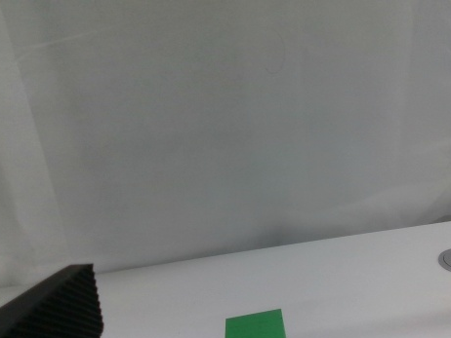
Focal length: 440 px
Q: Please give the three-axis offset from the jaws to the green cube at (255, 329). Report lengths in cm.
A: left 1.5; down 18.2; forward 21.0
